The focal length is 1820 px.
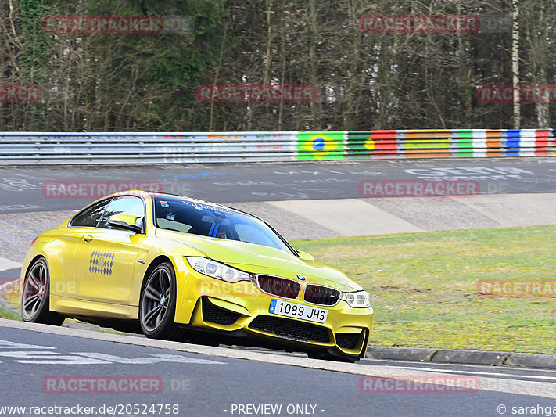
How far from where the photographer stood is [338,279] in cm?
1683

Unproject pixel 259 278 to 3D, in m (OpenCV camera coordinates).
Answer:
(-0.16, 0.60, 15.60)

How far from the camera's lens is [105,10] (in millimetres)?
78545

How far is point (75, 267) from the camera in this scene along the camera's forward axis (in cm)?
1845

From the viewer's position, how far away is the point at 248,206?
45.0m

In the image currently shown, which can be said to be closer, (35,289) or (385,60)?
(35,289)

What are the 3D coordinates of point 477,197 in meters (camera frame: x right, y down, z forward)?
(5.68, -0.31, 51.83)

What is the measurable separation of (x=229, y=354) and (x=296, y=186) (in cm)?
3817

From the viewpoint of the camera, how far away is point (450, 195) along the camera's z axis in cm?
5179

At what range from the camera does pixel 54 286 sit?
62.0ft

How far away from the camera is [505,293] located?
25.6m

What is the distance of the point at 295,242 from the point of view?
129 feet

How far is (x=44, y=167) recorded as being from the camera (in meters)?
55.2

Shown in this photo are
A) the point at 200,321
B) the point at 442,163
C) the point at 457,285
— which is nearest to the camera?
the point at 200,321

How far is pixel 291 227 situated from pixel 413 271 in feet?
41.2

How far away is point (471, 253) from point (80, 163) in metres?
24.3

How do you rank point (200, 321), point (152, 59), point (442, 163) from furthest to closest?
point (152, 59), point (442, 163), point (200, 321)

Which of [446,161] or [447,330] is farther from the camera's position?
[446,161]

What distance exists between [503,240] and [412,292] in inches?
491

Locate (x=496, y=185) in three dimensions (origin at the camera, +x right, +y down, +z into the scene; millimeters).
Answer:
(6719, -720, 55797)

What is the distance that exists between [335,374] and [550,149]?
6079cm

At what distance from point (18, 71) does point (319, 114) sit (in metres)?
14.9

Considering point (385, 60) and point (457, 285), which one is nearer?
point (457, 285)
